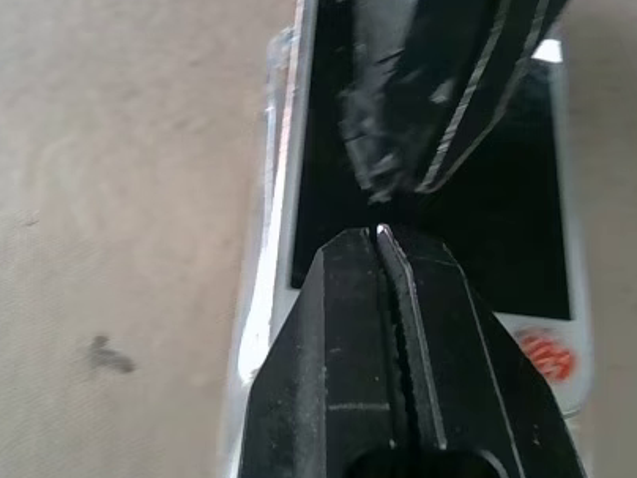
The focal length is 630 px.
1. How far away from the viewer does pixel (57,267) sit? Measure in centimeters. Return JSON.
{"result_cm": 11.0}
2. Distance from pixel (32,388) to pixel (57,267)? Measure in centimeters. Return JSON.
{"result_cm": 2.1}
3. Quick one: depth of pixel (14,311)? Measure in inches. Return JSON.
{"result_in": 4.2}
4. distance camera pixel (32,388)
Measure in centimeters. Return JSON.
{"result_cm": 10.1}
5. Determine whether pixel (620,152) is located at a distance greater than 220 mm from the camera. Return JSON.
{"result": false}
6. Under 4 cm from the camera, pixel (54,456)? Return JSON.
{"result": false}
